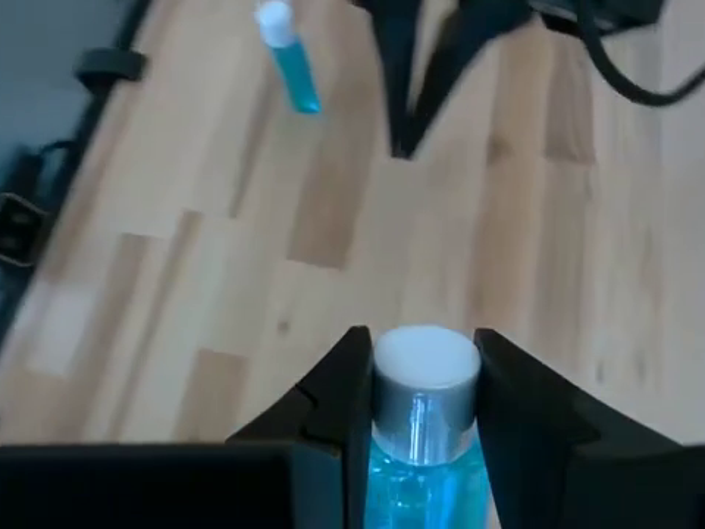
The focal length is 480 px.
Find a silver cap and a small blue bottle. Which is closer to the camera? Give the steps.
Silver cap: pixel (428, 362), depth: about 9.1 cm
Small blue bottle: pixel (287, 56), depth: about 33.5 cm
Comparison: 9.1 < 33.5
Closer: silver cap
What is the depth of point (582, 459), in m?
0.06
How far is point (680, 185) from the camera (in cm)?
35.3
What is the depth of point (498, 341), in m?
0.10
